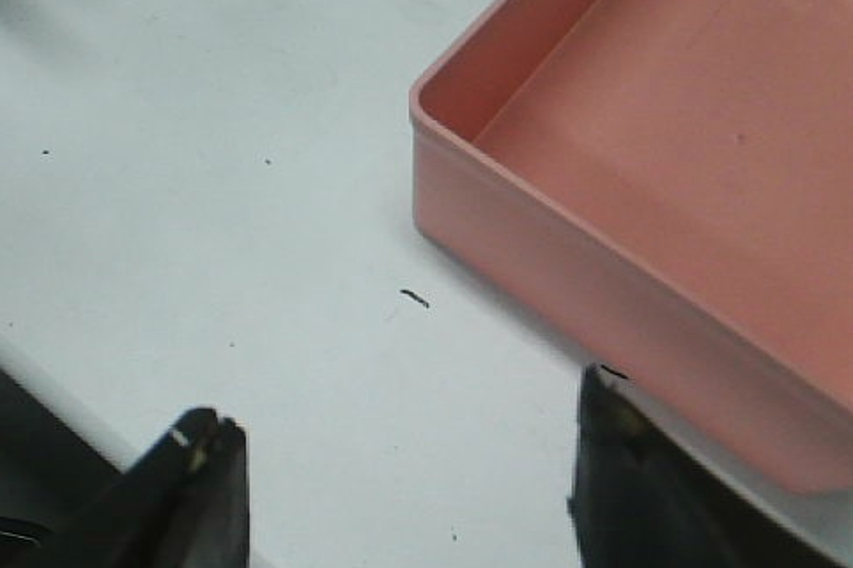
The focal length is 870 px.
**How far must I push the gripper forward so the fingertips line up with the pink bin located at x=691, y=140?
[A] 0.685 meters
[B] 0.349 meters**
B

**Sideways, where's the pink bin located at x=691, y=140 compared to the fingertips?
[A] right 0.153 meters
[B] left 0.153 meters**
A

